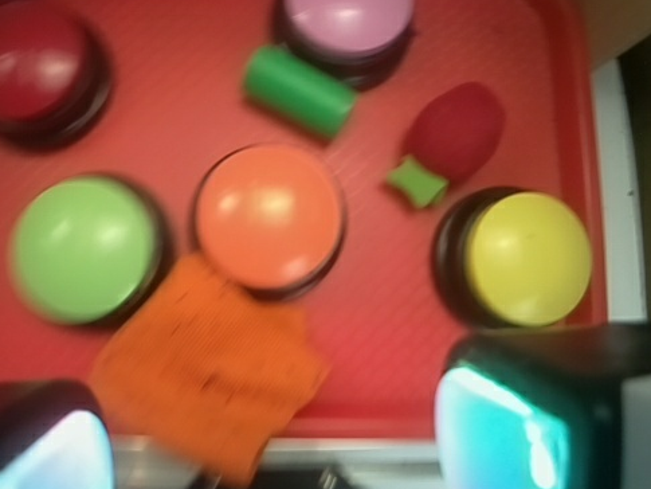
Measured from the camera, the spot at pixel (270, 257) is 22.9 cm away.
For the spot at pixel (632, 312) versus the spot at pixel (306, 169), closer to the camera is the spot at pixel (306, 169).
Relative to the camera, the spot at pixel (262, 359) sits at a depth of 22.9 cm.
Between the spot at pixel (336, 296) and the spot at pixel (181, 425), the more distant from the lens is the spot at pixel (336, 296).
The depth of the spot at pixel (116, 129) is 25.2 cm.
